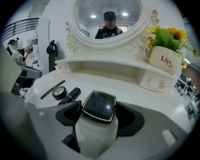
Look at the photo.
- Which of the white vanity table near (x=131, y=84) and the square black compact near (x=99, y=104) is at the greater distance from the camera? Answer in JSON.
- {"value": "white vanity table"}
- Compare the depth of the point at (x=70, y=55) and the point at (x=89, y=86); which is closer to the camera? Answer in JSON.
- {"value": "point at (x=89, y=86)"}
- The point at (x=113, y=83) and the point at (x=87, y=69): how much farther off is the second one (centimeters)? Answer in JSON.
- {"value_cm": 14.4}
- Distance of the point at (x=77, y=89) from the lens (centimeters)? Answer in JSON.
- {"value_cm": 13.0}
